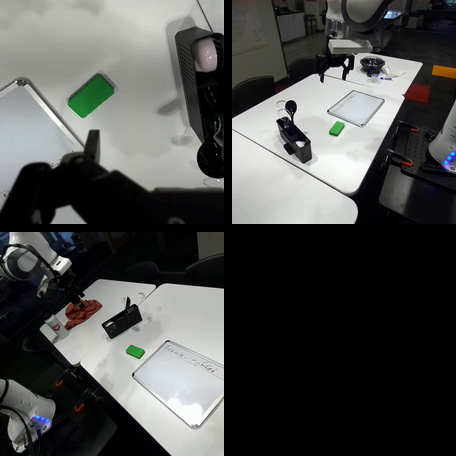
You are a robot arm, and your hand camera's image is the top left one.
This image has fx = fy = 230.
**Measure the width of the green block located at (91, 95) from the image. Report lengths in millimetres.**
~62 millimetres

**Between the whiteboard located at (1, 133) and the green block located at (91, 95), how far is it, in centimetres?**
~24.4 centimetres

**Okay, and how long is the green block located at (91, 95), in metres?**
~0.114 metres

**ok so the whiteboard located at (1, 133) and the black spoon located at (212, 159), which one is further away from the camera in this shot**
The whiteboard

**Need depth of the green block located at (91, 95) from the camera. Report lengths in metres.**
~0.527 metres

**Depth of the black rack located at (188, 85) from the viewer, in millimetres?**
~502 millimetres

